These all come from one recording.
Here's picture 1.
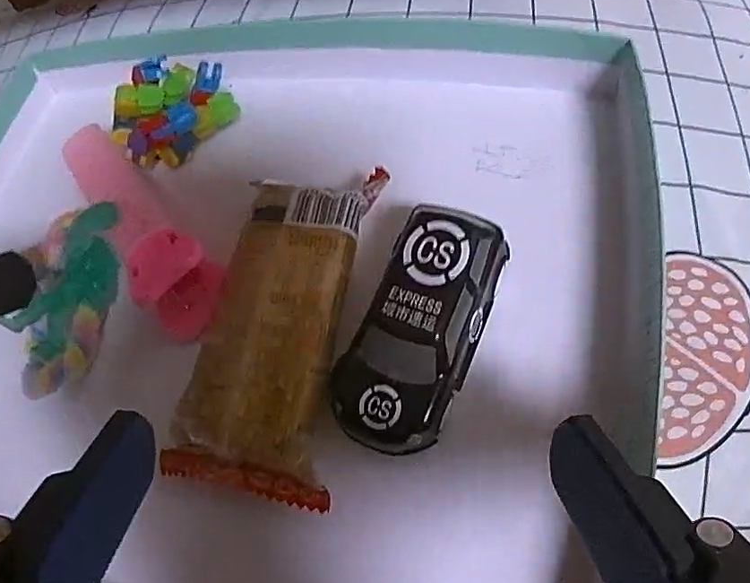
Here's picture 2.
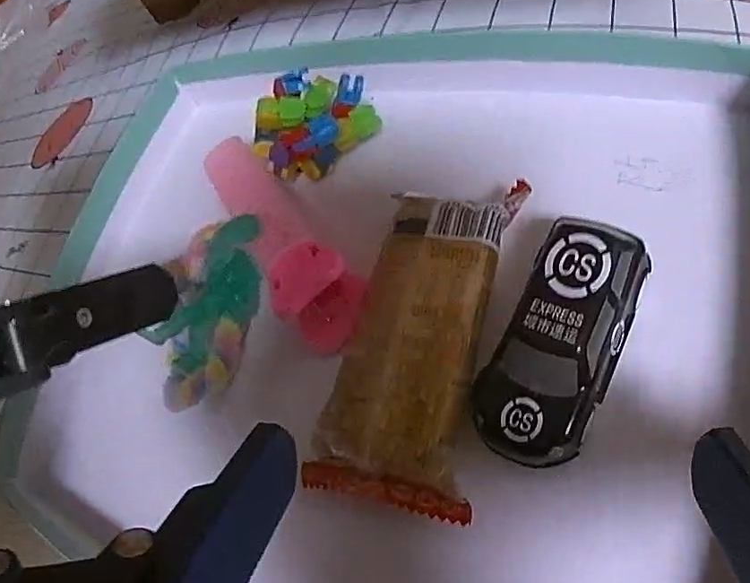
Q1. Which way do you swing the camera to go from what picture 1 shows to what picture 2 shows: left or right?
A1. left

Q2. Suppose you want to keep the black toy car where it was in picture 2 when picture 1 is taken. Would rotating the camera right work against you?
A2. yes

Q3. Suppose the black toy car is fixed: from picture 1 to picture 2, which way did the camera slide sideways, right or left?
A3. left

